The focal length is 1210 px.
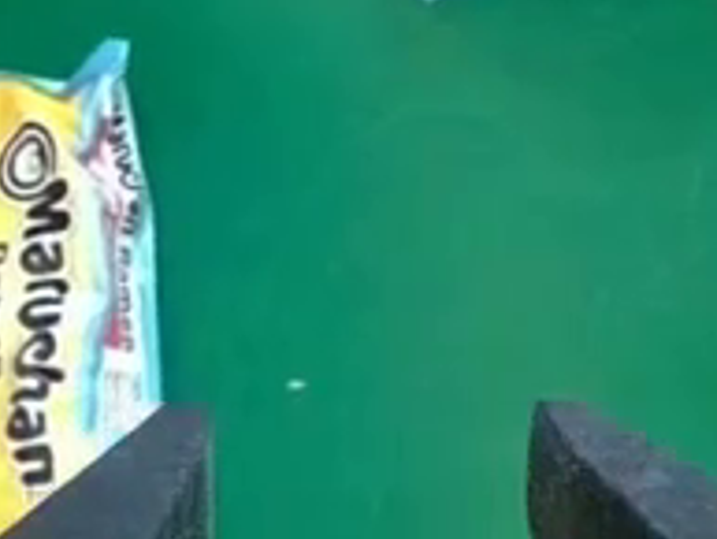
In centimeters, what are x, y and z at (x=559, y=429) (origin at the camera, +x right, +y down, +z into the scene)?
(1.6, 1.3, 10.1)

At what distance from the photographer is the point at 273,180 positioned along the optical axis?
313mm

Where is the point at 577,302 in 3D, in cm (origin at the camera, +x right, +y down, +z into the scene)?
(4.9, 0.8, 27.8)

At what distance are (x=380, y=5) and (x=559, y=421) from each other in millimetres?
232

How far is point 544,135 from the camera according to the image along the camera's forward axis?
294mm

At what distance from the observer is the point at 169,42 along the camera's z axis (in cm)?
33.7

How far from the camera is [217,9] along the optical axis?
1.101 feet

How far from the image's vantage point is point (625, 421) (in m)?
0.267

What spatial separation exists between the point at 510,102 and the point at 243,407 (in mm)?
99

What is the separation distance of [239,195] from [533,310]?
8.3 cm

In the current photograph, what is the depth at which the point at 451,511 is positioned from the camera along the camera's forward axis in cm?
27.2

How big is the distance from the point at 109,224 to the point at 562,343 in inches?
4.41

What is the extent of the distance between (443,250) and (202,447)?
7.77 inches

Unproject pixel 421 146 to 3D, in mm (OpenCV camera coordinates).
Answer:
(15, -30, 303)

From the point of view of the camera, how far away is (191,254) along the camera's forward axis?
313 mm

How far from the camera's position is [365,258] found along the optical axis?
0.298 meters

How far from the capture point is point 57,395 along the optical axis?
0.912 feet
